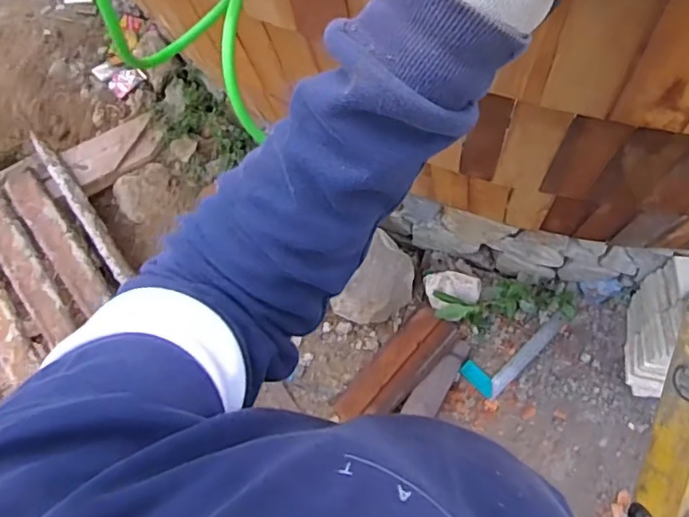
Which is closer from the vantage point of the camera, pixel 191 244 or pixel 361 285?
pixel 191 244

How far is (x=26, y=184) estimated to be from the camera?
1.650 metres

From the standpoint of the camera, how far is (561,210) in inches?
45.27

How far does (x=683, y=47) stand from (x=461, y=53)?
1.387 ft

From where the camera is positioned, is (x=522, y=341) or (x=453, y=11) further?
(x=522, y=341)

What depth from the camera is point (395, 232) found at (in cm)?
164.6

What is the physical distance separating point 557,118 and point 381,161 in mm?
577

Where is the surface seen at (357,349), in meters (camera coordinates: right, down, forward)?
(0.038, 0.242, 1.582)

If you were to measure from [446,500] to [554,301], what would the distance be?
135.3 cm

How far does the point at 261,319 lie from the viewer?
1.152ft

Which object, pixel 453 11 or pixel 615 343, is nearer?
pixel 453 11

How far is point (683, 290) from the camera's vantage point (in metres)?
1.283

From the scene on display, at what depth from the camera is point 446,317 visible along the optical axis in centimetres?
154.8

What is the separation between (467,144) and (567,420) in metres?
0.882

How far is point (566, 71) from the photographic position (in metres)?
0.615

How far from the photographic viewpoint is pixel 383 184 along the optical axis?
0.301 meters

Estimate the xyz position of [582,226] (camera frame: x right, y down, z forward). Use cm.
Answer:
(49.9, -6.6, 120.0)

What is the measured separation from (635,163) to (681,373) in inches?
14.82

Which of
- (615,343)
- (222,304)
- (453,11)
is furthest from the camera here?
(615,343)

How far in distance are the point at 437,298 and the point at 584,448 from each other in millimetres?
514

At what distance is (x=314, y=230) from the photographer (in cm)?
31.3

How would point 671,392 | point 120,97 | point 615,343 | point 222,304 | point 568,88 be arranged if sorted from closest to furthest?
point 222,304 → point 671,392 → point 568,88 → point 615,343 → point 120,97

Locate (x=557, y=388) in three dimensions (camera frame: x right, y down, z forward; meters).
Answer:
(0.545, 0.330, 1.487)
